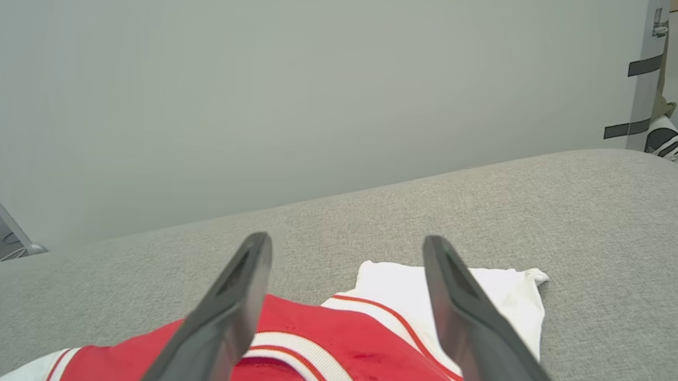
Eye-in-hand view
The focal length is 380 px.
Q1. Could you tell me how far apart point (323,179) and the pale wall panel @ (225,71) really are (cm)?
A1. 23.7 centimeters

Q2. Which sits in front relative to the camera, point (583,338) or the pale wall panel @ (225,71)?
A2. Point (583,338)

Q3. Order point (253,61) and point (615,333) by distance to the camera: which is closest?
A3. Point (615,333)

